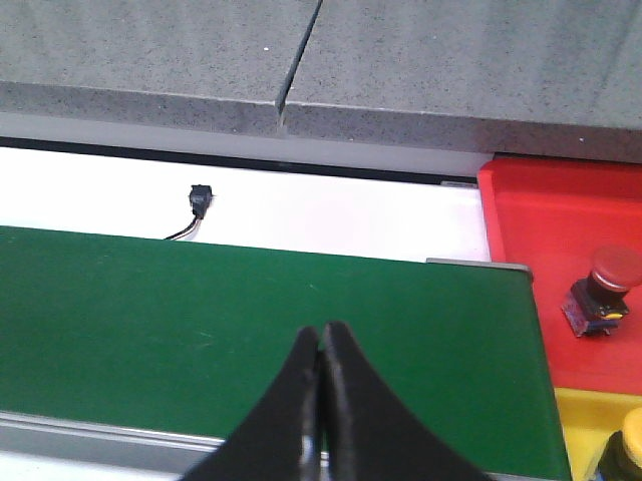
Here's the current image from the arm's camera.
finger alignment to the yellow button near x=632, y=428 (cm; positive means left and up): -19.4, -15.7
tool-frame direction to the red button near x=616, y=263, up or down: down
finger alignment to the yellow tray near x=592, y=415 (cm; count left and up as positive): -19.0, -17.6
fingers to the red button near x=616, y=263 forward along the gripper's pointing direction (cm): 24.1
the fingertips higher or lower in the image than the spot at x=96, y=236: lower
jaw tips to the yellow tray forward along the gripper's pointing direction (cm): 18.8
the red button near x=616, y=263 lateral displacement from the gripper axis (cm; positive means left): -21.6
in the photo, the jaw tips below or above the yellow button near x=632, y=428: above
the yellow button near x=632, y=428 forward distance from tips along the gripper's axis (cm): 15.3
